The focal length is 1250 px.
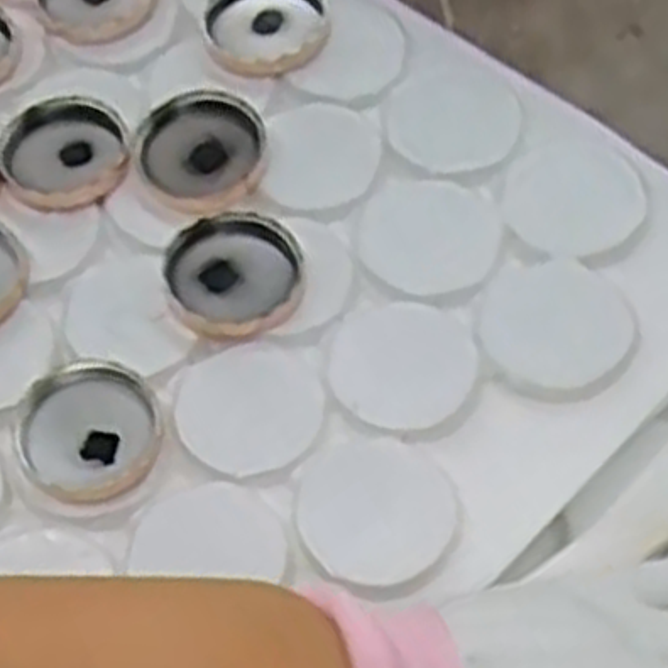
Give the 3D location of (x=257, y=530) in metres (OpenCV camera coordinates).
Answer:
(-0.024, 0.063, 0.395)

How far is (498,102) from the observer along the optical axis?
0.488 m

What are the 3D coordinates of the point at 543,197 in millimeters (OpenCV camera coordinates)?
(75, -49, 462)

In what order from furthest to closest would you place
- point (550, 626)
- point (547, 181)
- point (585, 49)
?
point (585, 49), point (547, 181), point (550, 626)

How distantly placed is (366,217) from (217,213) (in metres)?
0.054

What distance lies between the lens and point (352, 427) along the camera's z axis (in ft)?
1.358

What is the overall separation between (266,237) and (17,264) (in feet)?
0.295

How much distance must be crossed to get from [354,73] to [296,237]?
83 millimetres

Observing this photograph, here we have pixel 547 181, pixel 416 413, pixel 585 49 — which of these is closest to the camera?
pixel 416 413

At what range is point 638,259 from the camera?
44.8 centimetres

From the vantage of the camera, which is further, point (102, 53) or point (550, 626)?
point (102, 53)

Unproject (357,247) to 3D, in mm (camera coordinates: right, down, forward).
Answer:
(8, -31, 451)

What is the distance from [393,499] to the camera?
1.314ft

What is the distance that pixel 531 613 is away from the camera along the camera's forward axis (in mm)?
319

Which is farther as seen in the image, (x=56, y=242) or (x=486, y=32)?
(x=486, y=32)

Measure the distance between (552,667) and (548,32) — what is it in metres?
0.318

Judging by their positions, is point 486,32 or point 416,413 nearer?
point 416,413

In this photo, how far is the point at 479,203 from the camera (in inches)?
18.21

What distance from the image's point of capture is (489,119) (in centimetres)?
48.4

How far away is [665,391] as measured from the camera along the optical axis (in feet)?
1.396

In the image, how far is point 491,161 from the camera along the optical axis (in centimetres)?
47.4

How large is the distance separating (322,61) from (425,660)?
0.889 ft

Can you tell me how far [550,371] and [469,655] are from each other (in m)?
0.145
